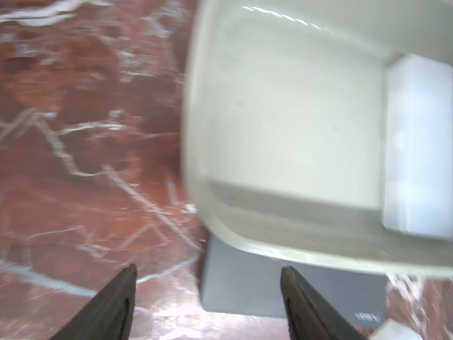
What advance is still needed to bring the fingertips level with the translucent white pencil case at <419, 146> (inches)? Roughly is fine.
About 6 in, forward only.
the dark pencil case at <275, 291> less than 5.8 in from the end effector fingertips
Yes.
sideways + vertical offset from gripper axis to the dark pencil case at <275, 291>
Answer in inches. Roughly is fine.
The alignment correction needed for the dark pencil case at <275, 291> in the gripper frame is 2 in right and 3 in down.
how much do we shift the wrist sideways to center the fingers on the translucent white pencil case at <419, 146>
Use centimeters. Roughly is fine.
Roughly 24 cm right for the translucent white pencil case at <419, 146>.
